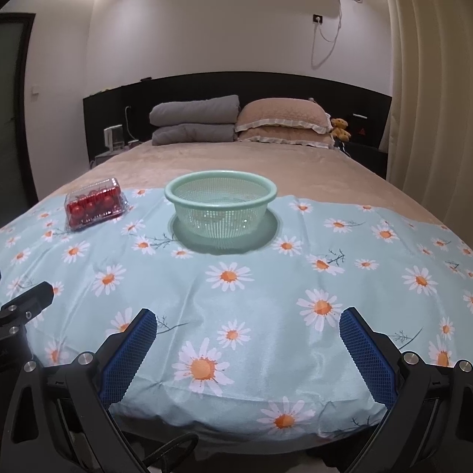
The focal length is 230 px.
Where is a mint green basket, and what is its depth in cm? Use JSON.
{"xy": [203, 193], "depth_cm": 50.4}
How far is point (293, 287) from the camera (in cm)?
30.4
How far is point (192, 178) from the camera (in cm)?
47.4
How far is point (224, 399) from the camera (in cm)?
19.0
